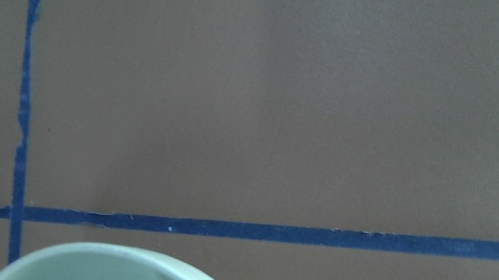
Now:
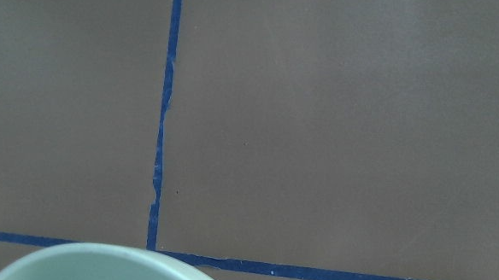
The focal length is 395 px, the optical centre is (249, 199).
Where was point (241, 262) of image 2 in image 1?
[131, 217]
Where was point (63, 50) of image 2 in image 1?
out of view
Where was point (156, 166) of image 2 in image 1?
[22, 97]
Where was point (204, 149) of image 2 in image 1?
[83, 73]
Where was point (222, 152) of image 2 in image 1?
[106, 76]
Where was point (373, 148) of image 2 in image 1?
[294, 66]
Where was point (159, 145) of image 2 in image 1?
[25, 69]
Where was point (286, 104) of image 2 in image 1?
[186, 11]
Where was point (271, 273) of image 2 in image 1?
[168, 230]
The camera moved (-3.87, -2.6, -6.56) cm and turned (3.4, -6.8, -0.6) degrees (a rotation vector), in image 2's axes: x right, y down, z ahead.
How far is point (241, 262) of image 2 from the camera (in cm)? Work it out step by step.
Same point in image 1: (131, 217)
Lens distortion: small
With the camera's turn undone = (131, 217) rotated by (-3.4, 6.8, 0.6) degrees = (180, 239)
Disparity in x = 180 − 241 = -61 px
Pixels from centre = 180 − 249 = -69 px
Depth = (focal length × move right − pixels from centre × move ahead) ÷ disparity = (395 × (-3.87) − (-69) × (-6.56)) ÷ (-61) = (-1528.65 − 452.64) ÷ (-61) = -1981.29 ÷ (-61) = 32.5 cm
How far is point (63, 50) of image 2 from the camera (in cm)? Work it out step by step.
Same point in image 1: out of view, so can't triangulate
Estimated depth ≈ 40.8 cm
